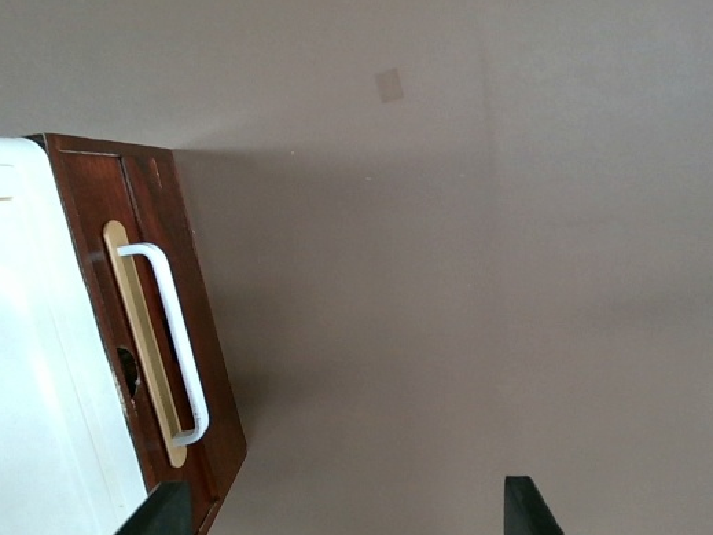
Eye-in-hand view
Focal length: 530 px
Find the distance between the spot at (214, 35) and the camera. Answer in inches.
around 21.3 in
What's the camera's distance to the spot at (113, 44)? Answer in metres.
around 0.550 m
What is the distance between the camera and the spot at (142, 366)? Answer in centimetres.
around 42.7 cm
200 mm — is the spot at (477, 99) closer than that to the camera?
no
